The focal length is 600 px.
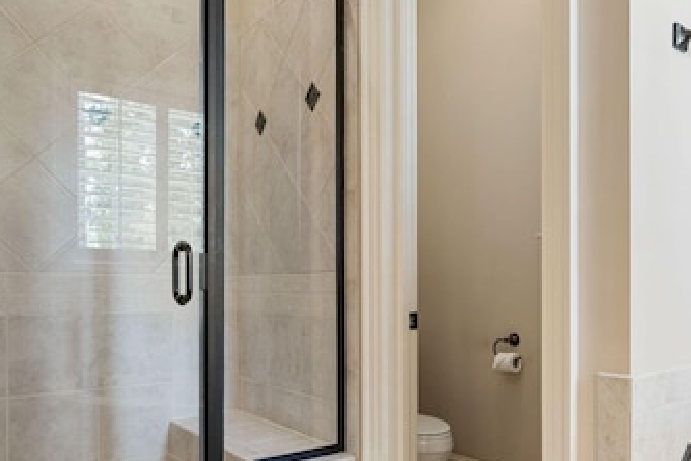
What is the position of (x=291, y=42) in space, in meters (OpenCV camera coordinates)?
(-0.18, -0.67, 2.28)

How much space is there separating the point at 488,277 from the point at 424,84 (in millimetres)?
1135

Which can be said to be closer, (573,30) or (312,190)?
(573,30)

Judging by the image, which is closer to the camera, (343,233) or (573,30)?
(573,30)

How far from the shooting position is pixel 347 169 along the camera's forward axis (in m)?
2.08

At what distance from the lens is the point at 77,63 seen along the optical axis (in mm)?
2538

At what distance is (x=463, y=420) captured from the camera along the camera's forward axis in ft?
9.51

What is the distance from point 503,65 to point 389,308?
1.51 m

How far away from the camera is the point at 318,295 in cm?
216

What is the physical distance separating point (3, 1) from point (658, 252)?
91.7 inches

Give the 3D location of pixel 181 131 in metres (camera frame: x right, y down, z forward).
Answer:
(-0.59, -0.35, 2.35)

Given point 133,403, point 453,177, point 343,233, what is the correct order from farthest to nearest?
point 453,177 → point 133,403 → point 343,233

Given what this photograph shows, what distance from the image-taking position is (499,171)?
280 centimetres

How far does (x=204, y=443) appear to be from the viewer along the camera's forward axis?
6.35 ft

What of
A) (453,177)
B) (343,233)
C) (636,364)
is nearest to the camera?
(636,364)

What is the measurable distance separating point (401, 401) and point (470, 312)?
1.17 metres

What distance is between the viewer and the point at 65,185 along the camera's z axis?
2.49 metres

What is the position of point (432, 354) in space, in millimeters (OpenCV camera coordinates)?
(472, 661, 3124)

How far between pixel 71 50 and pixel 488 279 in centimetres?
199

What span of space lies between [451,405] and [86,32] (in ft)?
7.61

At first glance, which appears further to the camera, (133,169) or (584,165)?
(133,169)

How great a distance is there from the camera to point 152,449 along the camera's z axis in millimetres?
2449

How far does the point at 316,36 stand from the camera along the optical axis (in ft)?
7.31
